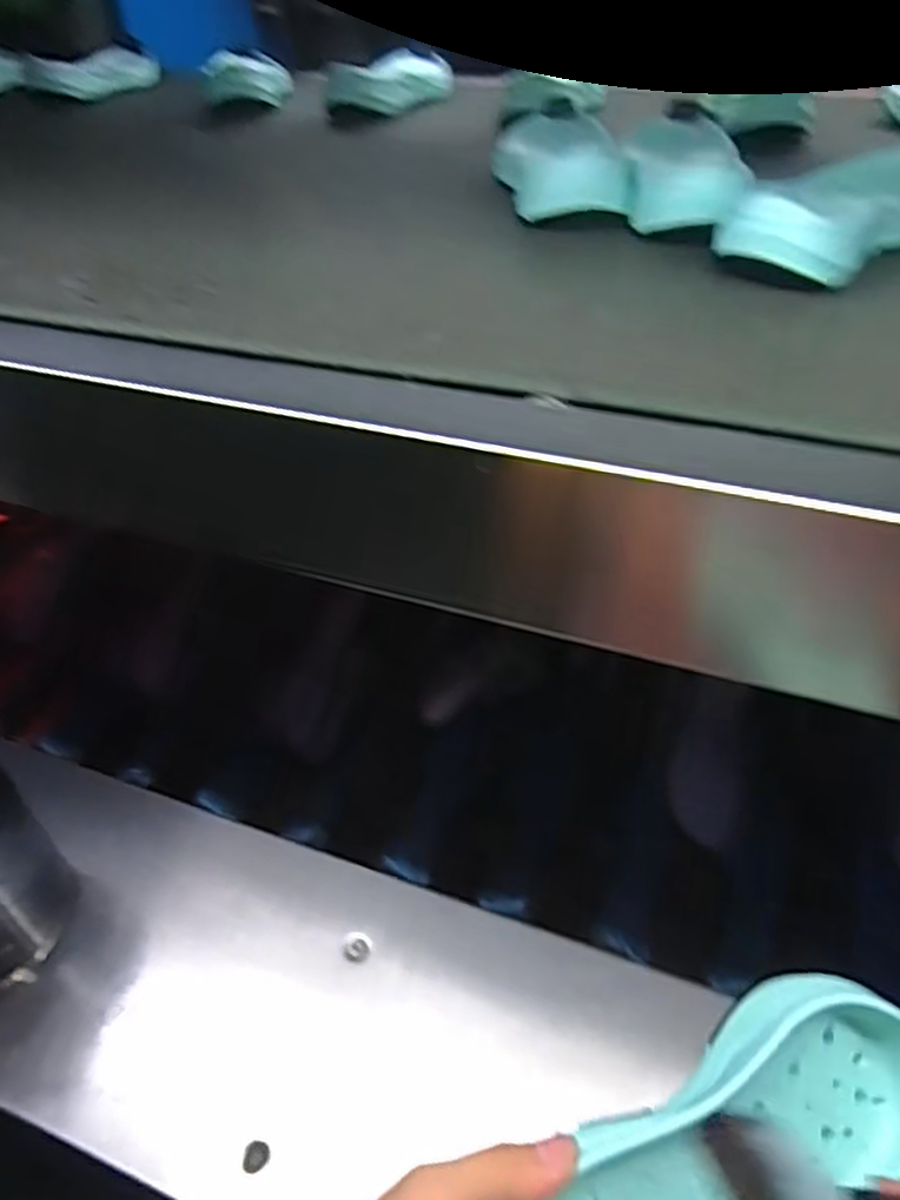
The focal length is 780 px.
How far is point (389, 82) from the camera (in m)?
0.82
